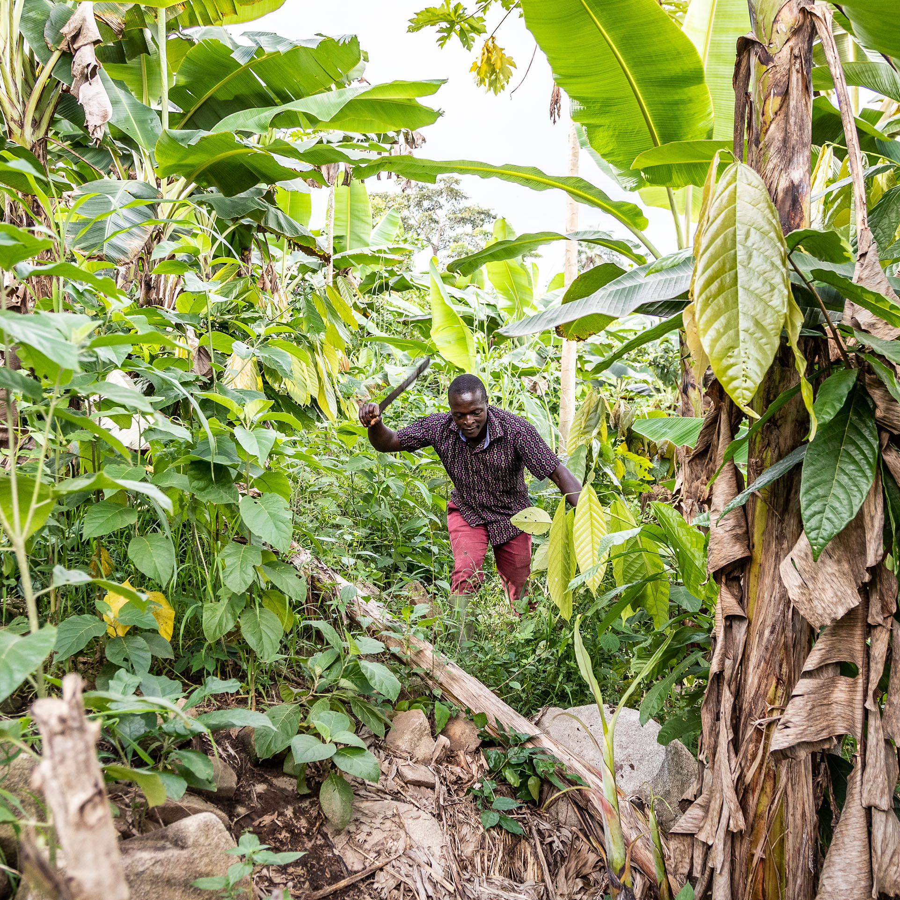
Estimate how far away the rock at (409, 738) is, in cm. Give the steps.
Opposite edges: (418, 709), (418, 760)
True span ≈ 17.1 cm
Apparent span = 760 - 709 = 51 px
Focal length ≈ 750 px
Depth = focal length · true span / apparent span = 750 · 17.1 / 51 = 251.5 cm
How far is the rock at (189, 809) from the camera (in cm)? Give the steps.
Opposite edges: (148, 811), (227, 815)
True span ≈ 19.2 cm
Apparent span = √((227 - 148)² + (815 - 811)²) = 79 px
Depth = focal length · true span / apparent span = 750 · 19.2 / 79 = 182.3 cm
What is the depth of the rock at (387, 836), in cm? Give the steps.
Opposite edges: (327, 833), (443, 833)
True span ≈ 33.8 cm
Apparent span = 443 - 327 = 116 px
Depth = focal length · true span / apparent span = 750 · 33.8 / 116 = 218.5 cm
